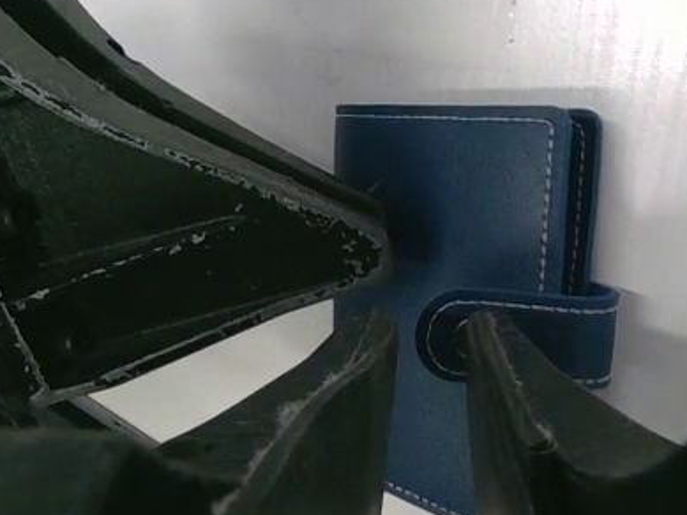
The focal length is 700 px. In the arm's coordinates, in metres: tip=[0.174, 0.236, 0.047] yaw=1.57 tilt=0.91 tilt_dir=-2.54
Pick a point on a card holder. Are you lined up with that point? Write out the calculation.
Card holder: at (486, 189)
Spot straight below the gripper: (452, 314)
Error right in the picture ≈ 0.000 m
Error up in the picture ≈ 0.027 m
Picture right, in the arm's axes = (cos(yaw), sin(yaw)) = (cos(1.57), sin(1.57)) = (0.001, 1.000)
Picture up, in the arm's axes = (-sin(yaw), cos(yaw)) = (-1.000, 0.001)
Move = error right × picture right + error up × picture up = 0.000 × (0.001, 1.000) + 0.027 × (-1.000, 0.001) = (-0.027, 0.000) m
New position = tip + move = (0.174, 0.236) + (-0.027, 0.000) = (0.147, 0.236) m
Distance to move = √((-0.027)² + 0.000²) = 0.027 m
Lined up (within 0.02 m)? 0.027 ≥ 0.02, so no
